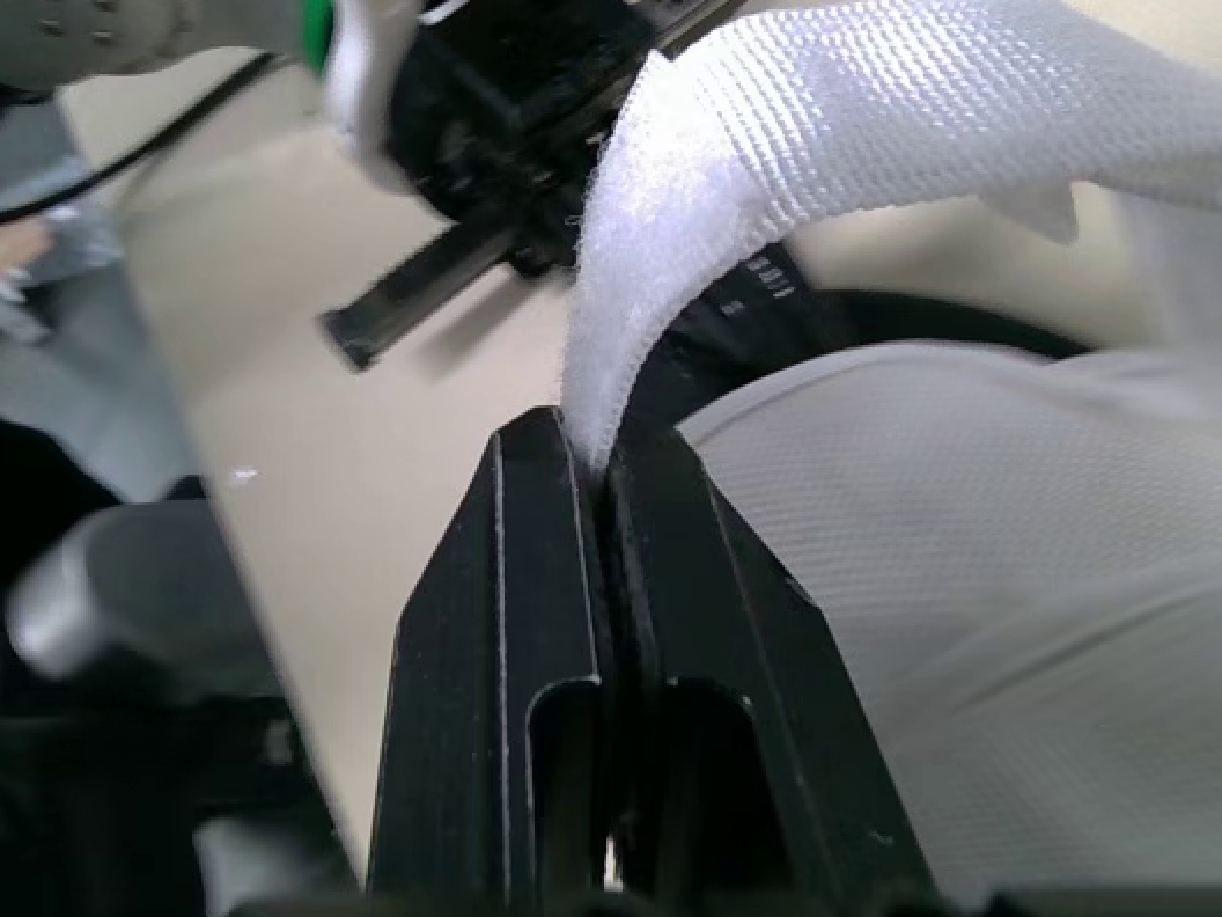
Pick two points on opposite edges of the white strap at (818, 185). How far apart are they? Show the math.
Real size ≈ 5.5 cm
Endpoints: (576, 280), (1158, 52)
Size in the image = √((1158 - 576)² + (280 - 52)²) = 625 px
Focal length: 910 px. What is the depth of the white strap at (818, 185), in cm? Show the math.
Distance = focal length · real size / size in the image = 910 · 5.5 / 625 = 8.0 cm
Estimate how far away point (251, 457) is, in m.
0.25
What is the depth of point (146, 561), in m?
0.40
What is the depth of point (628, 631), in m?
0.07
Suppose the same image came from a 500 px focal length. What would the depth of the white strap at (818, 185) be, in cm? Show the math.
Distance = focal length · real size / size in the image = 500 · 5.5 / 625 = 4.4 cm
